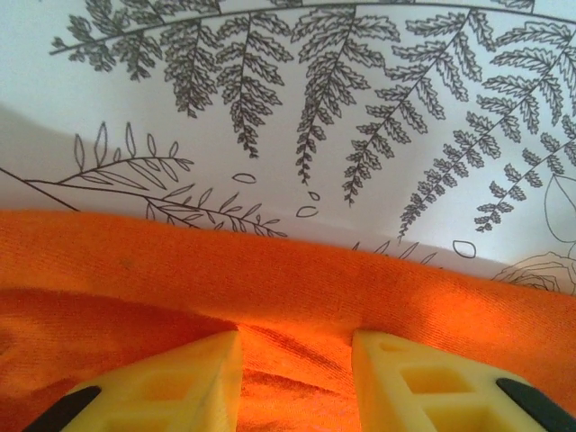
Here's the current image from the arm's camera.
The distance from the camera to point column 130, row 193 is 7.6 centimeters.
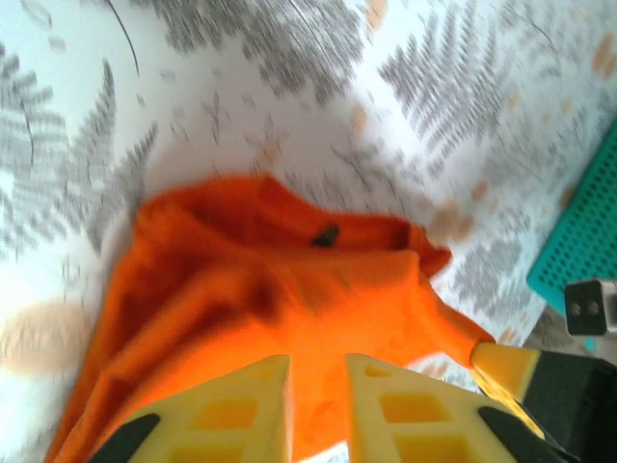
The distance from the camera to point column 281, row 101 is 18.7 centimeters.
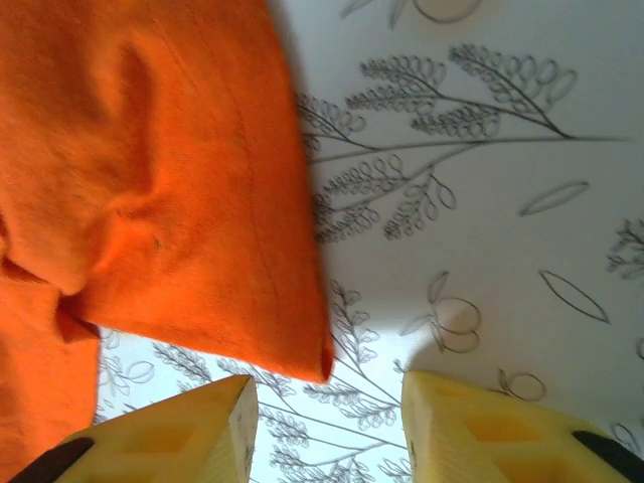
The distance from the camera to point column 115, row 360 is 15.3 centimeters.
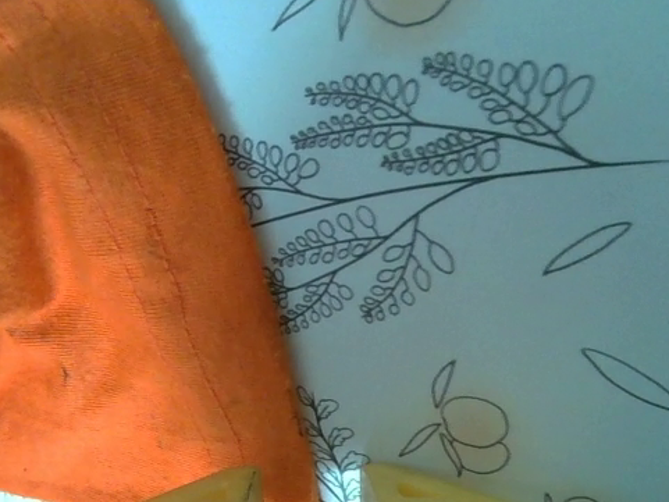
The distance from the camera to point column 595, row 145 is 6.4 centimeters.
